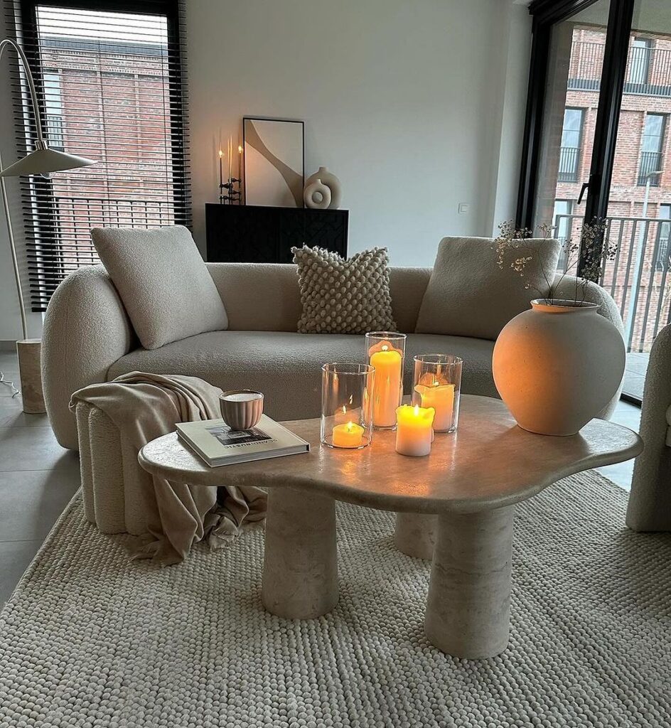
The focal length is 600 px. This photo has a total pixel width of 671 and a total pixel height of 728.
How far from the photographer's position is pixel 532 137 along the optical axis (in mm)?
4484

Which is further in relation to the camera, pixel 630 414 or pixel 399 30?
pixel 399 30

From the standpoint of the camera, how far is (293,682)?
47.7 inches

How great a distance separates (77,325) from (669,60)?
3.31m

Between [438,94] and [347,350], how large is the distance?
299 cm

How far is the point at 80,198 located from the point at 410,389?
3128mm

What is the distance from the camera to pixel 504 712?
1153 millimetres

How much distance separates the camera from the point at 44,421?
2756mm

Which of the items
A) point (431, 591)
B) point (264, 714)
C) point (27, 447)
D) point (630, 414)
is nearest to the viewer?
point (264, 714)

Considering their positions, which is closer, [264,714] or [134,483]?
[264,714]

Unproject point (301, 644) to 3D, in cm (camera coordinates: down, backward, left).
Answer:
(62, -132, 8)

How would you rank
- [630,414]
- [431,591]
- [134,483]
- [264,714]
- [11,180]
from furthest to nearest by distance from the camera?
[11,180], [630,414], [134,483], [431,591], [264,714]

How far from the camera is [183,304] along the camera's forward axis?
2.52 metres

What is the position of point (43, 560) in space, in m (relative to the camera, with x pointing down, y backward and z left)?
(0.53, -1.61, 0.79)

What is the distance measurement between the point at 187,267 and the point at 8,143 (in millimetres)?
2373

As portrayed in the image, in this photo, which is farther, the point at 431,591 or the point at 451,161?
the point at 451,161

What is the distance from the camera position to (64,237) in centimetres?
427

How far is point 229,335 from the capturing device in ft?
8.50

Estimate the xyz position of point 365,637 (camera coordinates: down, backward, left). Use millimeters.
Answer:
(614, -1347, -68)

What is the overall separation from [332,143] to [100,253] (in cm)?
259

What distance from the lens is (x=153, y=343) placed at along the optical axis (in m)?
2.35

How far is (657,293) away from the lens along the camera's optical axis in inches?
153

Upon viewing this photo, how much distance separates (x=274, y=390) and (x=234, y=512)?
0.54 m
